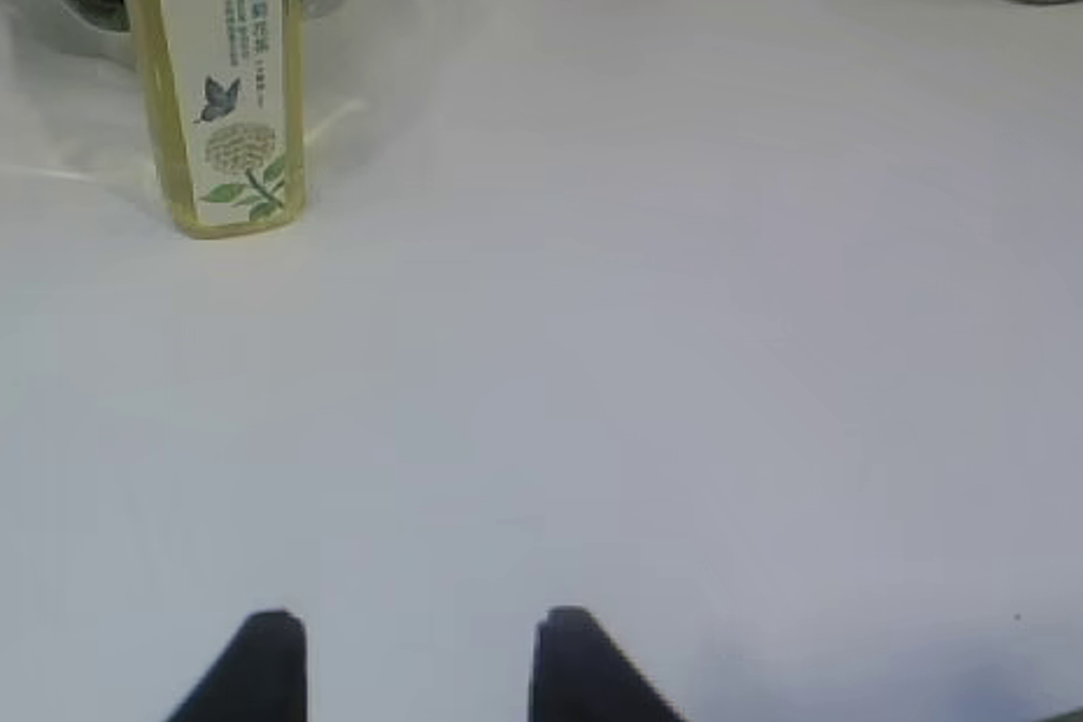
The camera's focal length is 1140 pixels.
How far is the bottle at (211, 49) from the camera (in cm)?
42.2
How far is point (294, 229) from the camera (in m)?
0.499
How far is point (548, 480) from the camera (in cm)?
42.1
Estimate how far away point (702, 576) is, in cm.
40.0
